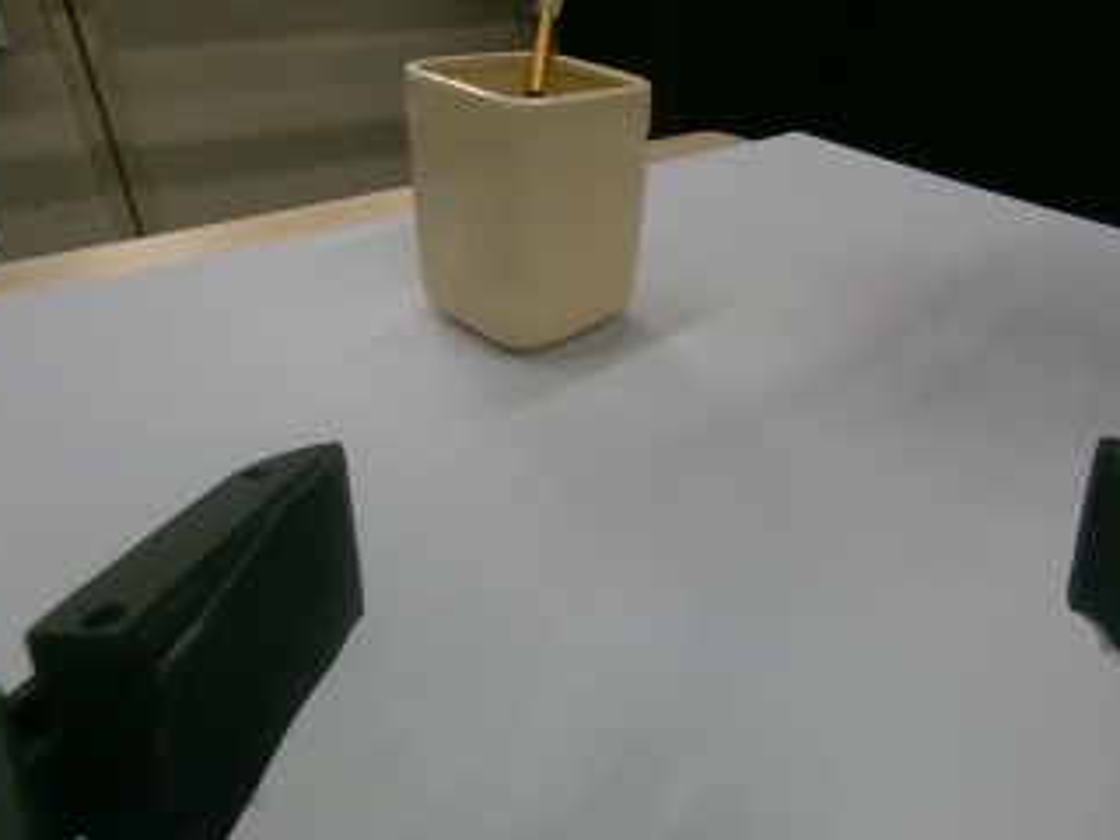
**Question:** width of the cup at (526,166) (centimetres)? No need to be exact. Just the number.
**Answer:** 10

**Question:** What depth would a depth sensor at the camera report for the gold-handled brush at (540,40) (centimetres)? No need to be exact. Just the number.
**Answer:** 34

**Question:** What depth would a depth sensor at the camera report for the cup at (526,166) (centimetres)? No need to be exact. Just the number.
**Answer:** 29

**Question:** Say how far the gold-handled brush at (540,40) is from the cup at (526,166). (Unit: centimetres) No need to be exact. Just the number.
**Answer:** 10

